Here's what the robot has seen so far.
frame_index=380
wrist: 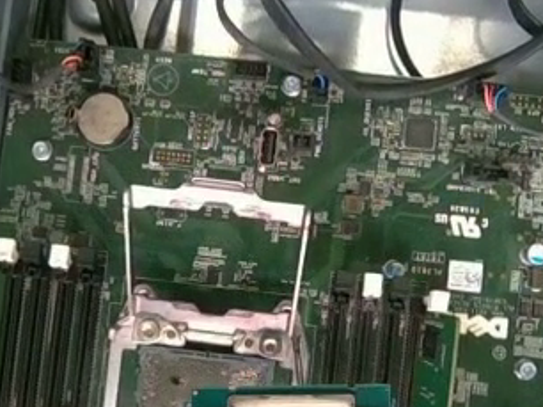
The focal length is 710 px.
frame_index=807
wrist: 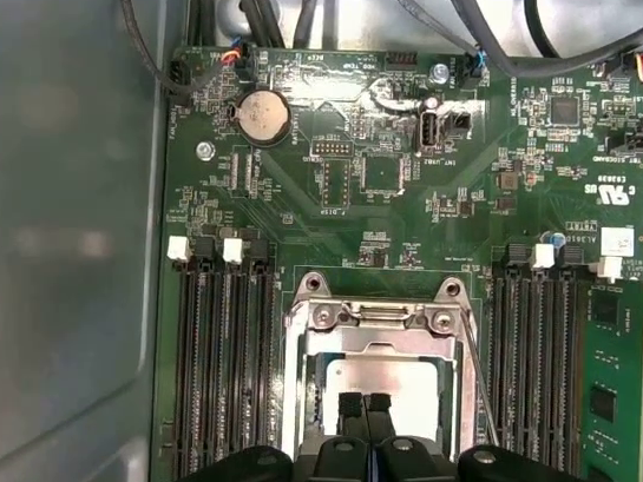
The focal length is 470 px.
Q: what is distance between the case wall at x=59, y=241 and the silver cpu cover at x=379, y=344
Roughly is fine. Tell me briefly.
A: Roughly 11 centimetres.
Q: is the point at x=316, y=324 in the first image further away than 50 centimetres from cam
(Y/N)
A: N.
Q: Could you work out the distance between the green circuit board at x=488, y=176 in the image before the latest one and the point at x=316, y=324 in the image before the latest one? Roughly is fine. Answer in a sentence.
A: They're about 9 centimetres apart.
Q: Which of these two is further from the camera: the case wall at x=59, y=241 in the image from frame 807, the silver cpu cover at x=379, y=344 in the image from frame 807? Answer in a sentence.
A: It's the silver cpu cover.
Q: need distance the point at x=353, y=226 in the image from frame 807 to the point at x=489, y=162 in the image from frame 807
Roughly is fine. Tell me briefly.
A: About 6 centimetres apart.
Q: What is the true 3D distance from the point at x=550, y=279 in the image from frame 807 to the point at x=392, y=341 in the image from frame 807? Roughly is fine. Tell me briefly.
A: About 7 centimetres, straight-line.
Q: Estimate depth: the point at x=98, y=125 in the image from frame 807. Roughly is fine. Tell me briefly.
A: Estimated at 15 centimetres.
